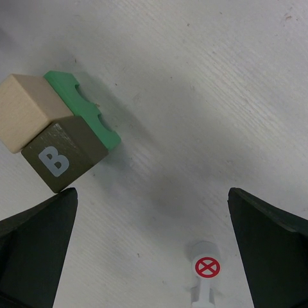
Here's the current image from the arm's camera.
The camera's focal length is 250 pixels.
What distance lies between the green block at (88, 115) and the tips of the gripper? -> 6.1 centimetres
